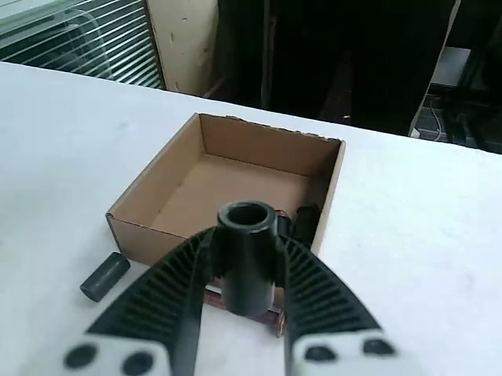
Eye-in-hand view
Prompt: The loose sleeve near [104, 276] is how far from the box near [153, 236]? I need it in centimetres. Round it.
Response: 5

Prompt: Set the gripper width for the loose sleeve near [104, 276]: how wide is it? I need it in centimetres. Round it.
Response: 2

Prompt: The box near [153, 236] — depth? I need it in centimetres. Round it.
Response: 26

